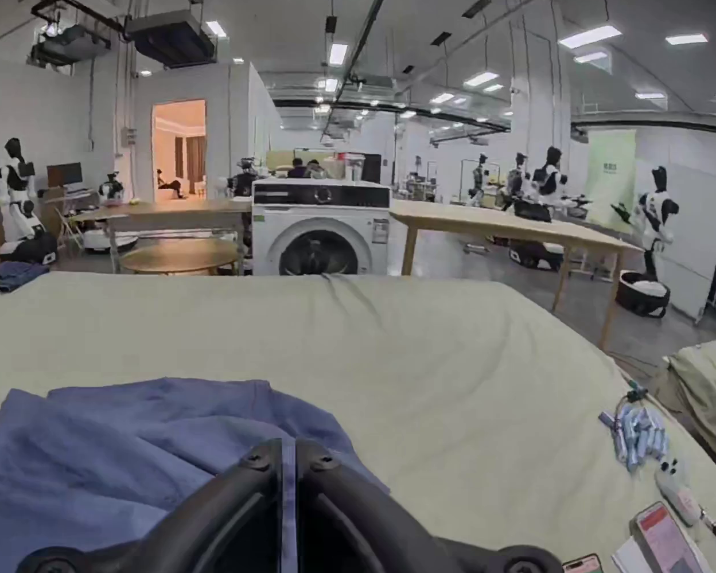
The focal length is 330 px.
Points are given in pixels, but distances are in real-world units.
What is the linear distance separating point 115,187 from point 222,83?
3.418 m

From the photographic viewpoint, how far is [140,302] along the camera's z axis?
0.698 m

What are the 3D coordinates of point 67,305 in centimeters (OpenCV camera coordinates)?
(-74.6, 4.4, 61.4)

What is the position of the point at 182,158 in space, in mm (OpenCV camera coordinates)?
(-3427, -2674, 5594)

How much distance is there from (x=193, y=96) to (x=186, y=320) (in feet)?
20.576

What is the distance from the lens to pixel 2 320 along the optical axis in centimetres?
46.6

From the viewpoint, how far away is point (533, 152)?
548.4 cm

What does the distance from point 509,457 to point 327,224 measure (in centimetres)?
113.2

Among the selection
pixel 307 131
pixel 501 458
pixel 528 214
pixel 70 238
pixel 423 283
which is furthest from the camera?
pixel 307 131

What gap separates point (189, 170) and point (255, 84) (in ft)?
7.344

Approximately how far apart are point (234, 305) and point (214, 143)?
588.0 cm

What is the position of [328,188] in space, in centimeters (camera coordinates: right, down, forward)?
(-11.1, -40.0, 129.4)

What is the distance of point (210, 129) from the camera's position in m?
5.264

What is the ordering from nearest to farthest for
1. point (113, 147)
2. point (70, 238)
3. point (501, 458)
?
point (501, 458) < point (70, 238) < point (113, 147)

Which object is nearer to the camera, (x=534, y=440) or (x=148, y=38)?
(x=534, y=440)

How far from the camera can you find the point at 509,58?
5.431 metres

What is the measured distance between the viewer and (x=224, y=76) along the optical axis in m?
4.983

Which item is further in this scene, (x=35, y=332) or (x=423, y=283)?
(x=423, y=283)

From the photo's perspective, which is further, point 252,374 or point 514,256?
point 514,256

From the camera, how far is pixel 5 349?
1.253ft

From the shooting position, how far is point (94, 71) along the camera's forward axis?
3700 mm

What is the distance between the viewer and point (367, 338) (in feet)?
2.106

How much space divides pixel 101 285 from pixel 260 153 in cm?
652.6
